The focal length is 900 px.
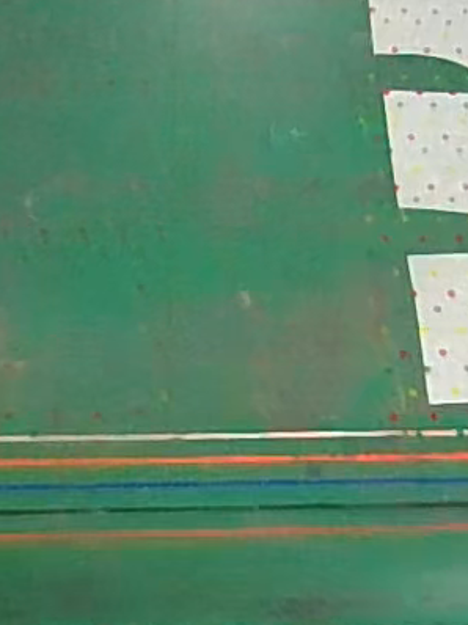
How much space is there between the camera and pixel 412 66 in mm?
789

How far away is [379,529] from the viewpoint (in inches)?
24.48

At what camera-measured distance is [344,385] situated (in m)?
0.661

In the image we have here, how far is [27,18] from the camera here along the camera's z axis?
2.591 ft

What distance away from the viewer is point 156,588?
59.5 centimetres

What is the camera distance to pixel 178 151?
0.721m

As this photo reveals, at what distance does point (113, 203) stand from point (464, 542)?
13.88 inches

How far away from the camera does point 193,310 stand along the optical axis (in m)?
0.671

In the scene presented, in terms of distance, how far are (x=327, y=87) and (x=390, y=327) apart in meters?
0.229

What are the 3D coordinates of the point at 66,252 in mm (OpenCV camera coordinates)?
(-127, -47, 683)

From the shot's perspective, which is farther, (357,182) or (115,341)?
(357,182)

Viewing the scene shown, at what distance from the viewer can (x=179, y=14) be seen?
2.602 feet

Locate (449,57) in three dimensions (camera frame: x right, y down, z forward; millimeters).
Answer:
(195, -231, 795)

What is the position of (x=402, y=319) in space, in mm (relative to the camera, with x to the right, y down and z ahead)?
(126, 4, 679)

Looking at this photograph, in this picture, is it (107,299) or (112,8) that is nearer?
(107,299)

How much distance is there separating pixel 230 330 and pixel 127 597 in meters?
0.194

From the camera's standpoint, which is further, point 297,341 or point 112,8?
point 112,8

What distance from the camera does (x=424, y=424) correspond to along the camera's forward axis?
2.119ft

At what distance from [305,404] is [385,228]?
15.7 centimetres

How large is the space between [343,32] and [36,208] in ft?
1.064

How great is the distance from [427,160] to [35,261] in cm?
32.9
